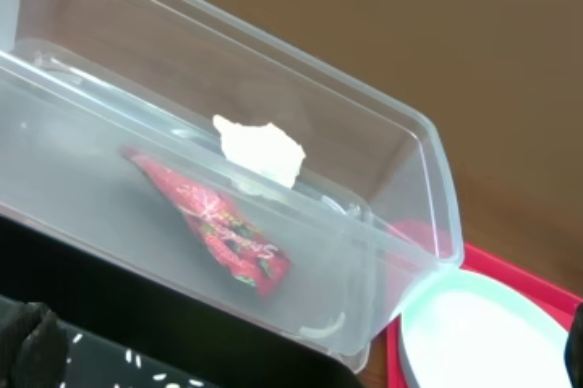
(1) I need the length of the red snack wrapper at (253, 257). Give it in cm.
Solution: 9.5
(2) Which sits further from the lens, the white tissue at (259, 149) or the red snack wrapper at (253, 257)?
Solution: white tissue
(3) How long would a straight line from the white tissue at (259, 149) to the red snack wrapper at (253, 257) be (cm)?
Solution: 11.1
